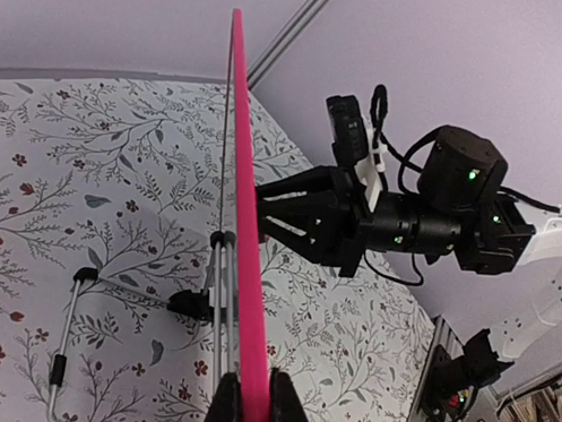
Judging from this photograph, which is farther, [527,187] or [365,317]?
[527,187]

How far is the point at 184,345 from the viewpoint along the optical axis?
36.5 cm

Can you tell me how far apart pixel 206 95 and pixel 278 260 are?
0.36 metres

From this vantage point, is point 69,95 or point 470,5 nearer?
point 69,95

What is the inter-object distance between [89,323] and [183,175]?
0.27 meters

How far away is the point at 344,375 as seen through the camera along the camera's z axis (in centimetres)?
49.6

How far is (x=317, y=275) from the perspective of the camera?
23.55 inches

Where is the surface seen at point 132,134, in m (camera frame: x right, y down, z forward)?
(-0.206, -0.107, 0.503)

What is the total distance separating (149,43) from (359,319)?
57.8cm

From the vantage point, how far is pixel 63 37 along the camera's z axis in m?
0.45

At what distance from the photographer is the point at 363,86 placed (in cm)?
80.9

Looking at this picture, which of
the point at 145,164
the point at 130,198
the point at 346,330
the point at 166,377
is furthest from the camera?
the point at 346,330

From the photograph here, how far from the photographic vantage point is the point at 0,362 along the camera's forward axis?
230 mm

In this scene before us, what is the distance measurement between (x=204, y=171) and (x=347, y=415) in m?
0.40

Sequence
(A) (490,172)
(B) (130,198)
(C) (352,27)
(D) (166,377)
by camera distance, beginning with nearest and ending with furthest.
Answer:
(A) (490,172)
(D) (166,377)
(B) (130,198)
(C) (352,27)

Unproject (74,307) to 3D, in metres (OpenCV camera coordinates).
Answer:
(-0.185, 0.089, 0.306)

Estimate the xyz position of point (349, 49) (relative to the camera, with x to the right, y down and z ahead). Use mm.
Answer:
(159, -360, 804)

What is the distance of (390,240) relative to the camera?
1.110 ft

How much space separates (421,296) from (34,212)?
798 millimetres

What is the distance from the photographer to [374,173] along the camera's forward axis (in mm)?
305

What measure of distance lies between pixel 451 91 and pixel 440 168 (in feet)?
1.68

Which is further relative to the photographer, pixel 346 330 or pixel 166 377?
pixel 346 330

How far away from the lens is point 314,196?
0.32 metres
